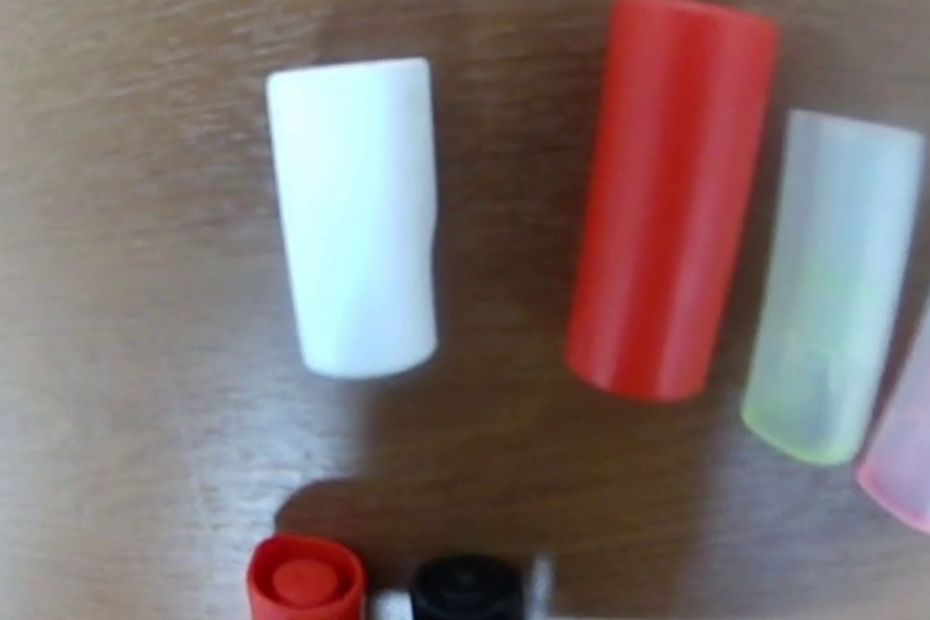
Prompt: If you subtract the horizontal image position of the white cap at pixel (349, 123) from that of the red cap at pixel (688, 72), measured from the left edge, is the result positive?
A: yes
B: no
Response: A: yes

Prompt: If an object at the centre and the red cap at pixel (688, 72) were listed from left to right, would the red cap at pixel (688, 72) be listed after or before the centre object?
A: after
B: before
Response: A: after

